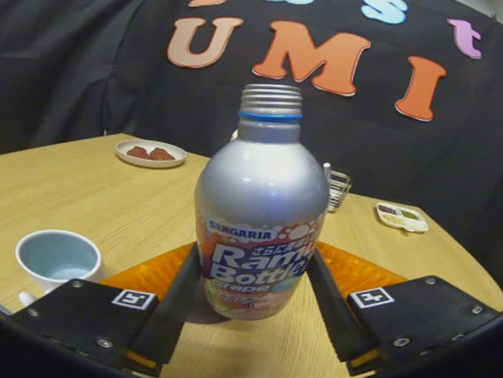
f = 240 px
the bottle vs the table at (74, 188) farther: The table
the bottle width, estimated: 6 cm
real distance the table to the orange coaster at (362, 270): 49 cm
